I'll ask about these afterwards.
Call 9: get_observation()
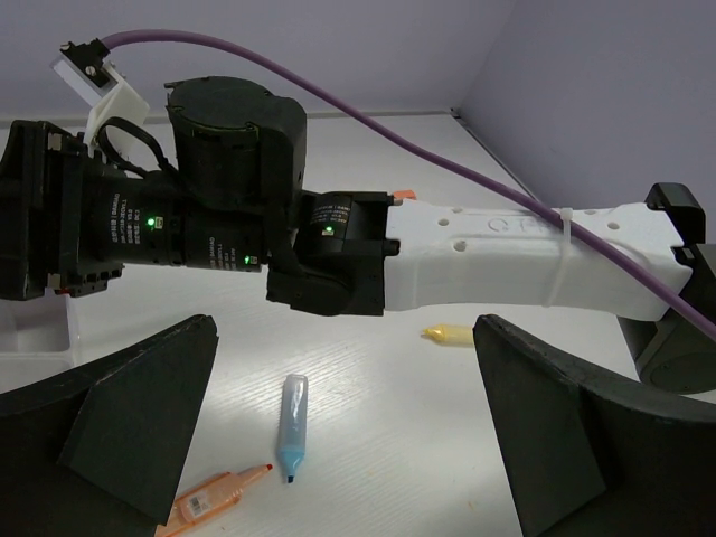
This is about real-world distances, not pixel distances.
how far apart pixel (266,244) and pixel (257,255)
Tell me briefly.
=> 0.013 m
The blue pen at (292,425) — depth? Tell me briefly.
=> Somewhere near 0.412 m.
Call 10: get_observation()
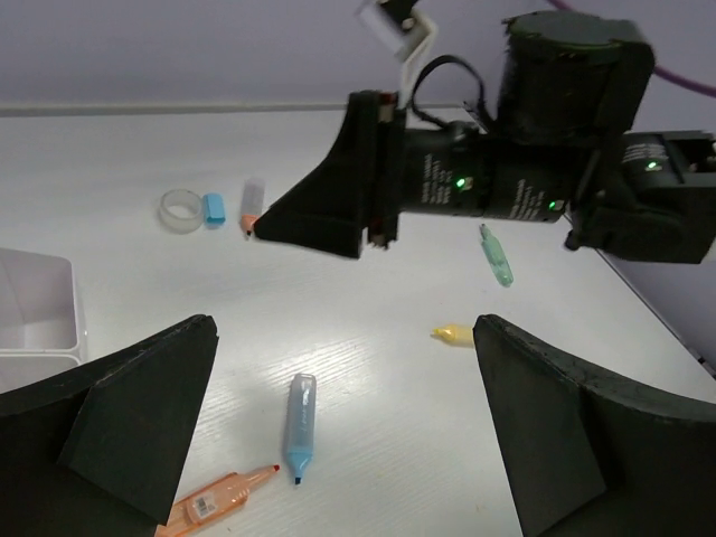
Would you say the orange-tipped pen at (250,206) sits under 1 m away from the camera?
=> Yes
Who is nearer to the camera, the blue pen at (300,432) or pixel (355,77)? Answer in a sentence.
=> The blue pen at (300,432) sits closer.
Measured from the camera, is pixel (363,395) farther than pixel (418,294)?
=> No
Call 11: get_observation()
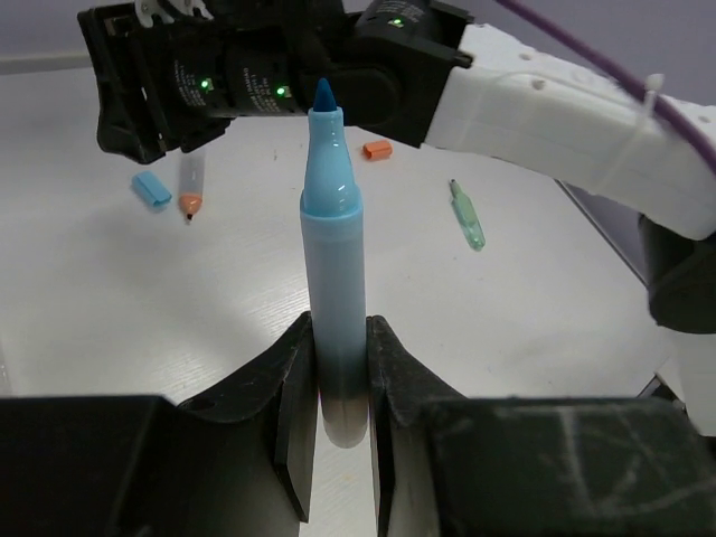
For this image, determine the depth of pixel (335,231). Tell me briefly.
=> Close to 0.093 m.
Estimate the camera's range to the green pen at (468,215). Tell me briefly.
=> Approximately 0.617 m.
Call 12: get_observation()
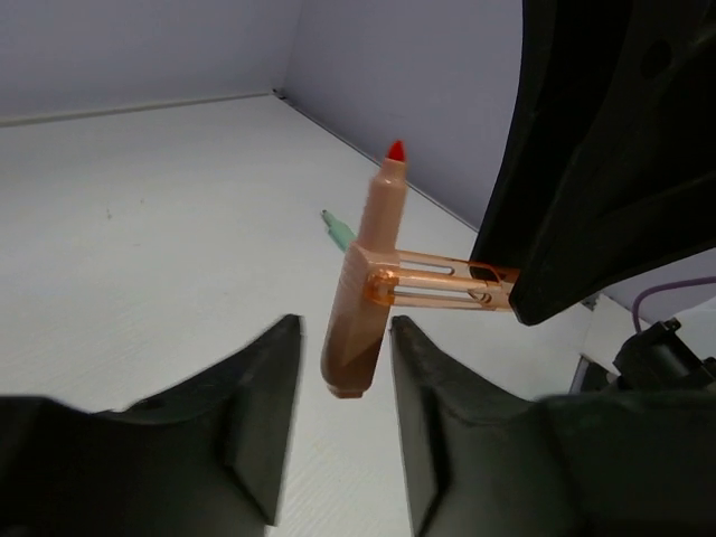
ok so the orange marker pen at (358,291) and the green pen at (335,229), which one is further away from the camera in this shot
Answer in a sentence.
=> The green pen is deeper.
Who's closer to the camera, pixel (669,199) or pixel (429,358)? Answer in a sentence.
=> Pixel (429,358) is closer.
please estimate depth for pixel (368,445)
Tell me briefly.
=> Approximately 0.377 m.
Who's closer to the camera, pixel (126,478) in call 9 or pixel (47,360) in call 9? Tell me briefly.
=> Closer: pixel (126,478) in call 9
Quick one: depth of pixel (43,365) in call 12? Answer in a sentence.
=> The depth is 0.328 m.
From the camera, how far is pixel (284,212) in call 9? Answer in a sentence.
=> The camera is 0.246 m from pixel (284,212) in call 9.
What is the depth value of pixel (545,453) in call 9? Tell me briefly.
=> Approximately 0.096 m.
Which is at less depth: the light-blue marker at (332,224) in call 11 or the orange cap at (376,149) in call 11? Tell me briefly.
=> The light-blue marker.
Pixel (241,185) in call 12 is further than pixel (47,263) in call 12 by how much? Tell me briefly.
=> Looks like 0.195 m.
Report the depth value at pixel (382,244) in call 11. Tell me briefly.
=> Estimated at 0.547 m.
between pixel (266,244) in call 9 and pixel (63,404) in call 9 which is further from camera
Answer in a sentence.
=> Pixel (266,244) in call 9 is the farther one.
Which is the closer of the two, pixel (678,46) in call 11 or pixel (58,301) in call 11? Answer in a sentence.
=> Pixel (58,301) in call 11 sits closer.
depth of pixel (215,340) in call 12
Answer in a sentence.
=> I'd say 0.398 m.
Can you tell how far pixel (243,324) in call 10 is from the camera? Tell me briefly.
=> 0.459 m or so.
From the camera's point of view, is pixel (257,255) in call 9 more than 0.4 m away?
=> No
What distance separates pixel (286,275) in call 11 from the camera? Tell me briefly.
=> Close to 0.479 m.
